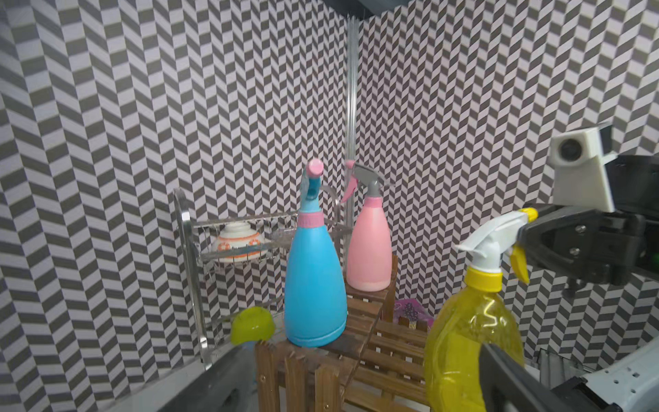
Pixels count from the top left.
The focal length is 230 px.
The spot at pixel (171, 377) — depth? Answer: Its depth is about 54.3 centimeters.
How much larger is the depth of the spot at pixel (224, 244) than that of the spot at pixel (414, 396)? Answer: 14.9 centimeters farther.
Distance of the spot at pixel (395, 24) relative to the spot at pixel (171, 377)? Answer: Straight line: 110.3 centimeters.
Which one is more in the foreground, the spot at pixel (275, 302) or the spot at pixel (140, 158)? Answer: The spot at pixel (140, 158), by the look of it.
what depth is the spot at pixel (139, 26) at Answer: 43.8 centimeters from the camera.
Estimate how far from the lens the spot at pixel (395, 24) is. Answer: Its depth is about 72.6 centimeters.
